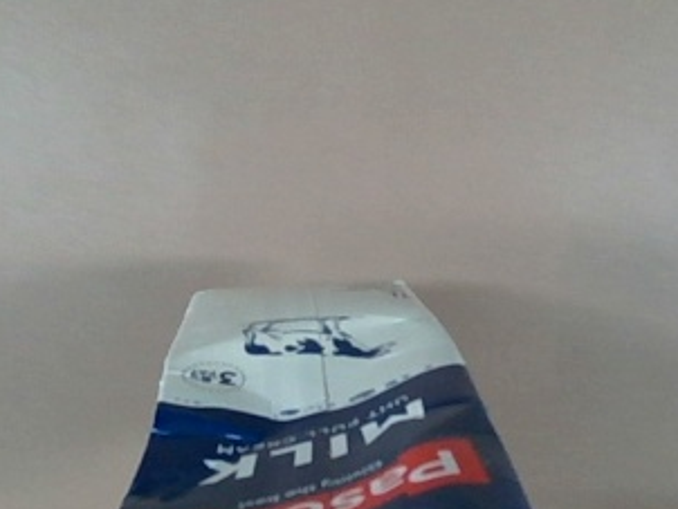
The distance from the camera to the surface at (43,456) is 39.0 cm.
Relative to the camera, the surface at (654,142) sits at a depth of 39.1 cm.
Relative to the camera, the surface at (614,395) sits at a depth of 40.0 cm.
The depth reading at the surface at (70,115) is 37.9 cm.
